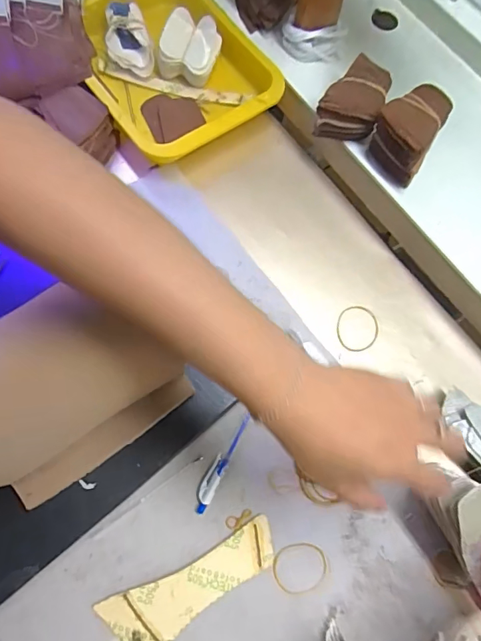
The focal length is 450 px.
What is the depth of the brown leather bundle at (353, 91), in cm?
49.6
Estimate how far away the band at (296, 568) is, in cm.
40.2
